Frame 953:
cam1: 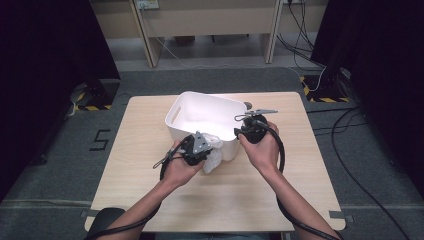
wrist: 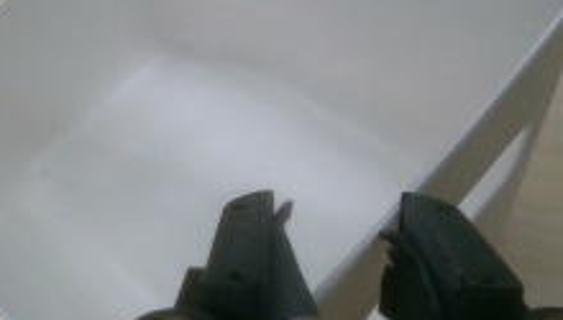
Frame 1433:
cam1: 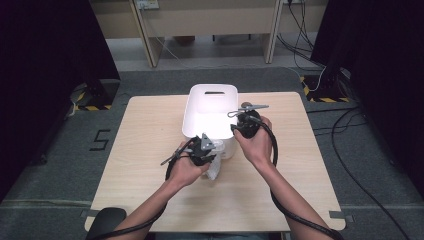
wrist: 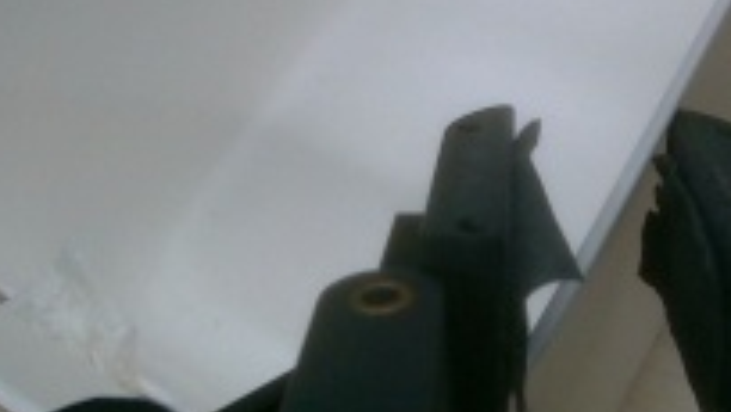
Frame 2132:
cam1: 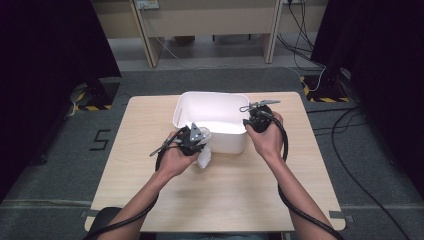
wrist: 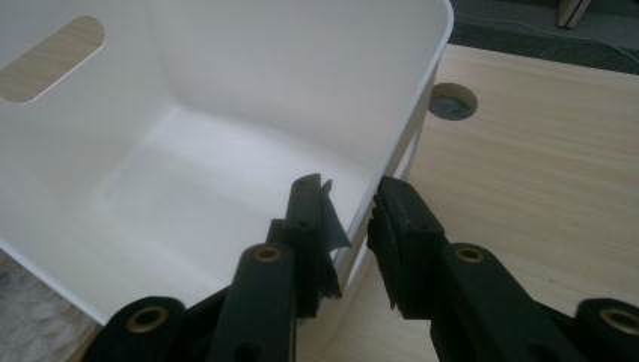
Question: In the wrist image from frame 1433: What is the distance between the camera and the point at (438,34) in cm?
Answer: 28.9 cm

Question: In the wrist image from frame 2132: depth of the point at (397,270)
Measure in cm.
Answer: 7.6 cm

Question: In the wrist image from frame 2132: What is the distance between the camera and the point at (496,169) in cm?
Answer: 26.8 cm

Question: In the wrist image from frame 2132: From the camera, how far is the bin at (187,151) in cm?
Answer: 29.6 cm

